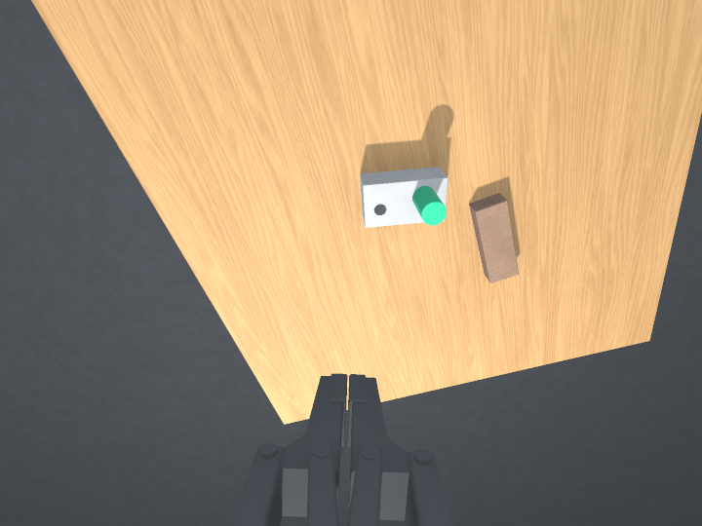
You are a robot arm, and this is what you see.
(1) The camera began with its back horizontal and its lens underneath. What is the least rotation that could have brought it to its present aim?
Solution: Approx. 32°
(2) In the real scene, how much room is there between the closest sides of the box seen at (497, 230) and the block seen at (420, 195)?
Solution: Approx. 1.5 in
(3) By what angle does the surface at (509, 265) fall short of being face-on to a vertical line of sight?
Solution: Approx. 0°
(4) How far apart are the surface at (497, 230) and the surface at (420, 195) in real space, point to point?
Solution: Approx. 5.0 in
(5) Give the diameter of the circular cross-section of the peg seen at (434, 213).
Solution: Approx. 1.0 in
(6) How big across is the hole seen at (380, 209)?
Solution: Approx. 0.5 in
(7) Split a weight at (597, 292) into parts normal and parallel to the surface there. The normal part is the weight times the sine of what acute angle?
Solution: Approx. 90°
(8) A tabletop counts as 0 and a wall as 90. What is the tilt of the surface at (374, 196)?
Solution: Approx. 0°
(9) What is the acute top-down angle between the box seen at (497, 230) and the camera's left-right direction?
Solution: Approx. 70°
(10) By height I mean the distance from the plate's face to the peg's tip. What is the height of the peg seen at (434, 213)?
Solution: Approx. 1.7 in
